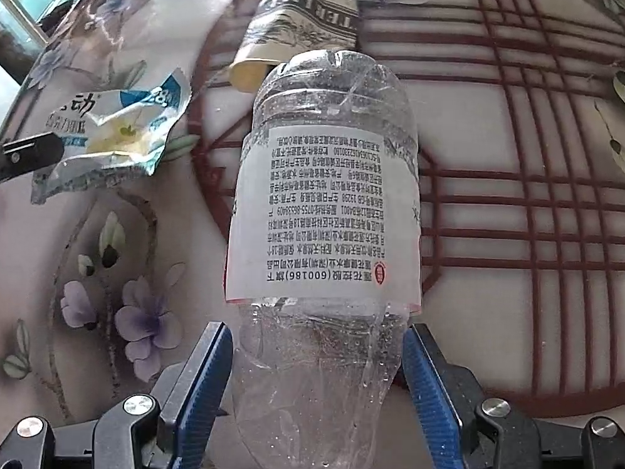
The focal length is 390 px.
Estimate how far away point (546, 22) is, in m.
0.211
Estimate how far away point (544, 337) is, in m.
0.144
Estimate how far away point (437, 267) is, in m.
0.165
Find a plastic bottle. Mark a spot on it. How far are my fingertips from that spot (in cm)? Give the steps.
Where the fingertips would meet: at (315, 338), depth ~ 12.9 cm
Plastic bottle: at (323, 244), depth ~ 10.2 cm
Forward = object depth - fingertip depth = 10.2 - 12.9 = -2.7 cm
Right of the fingertips ~ 0.2 cm
Down from the fingertips ~ -3.3 cm
Straight-line distance = sqrt(forward**2 + right**2 + down**2) = sqrt((-2.7)**2 + 0.2**2 + (-3.3)**2) = 4.3 cm
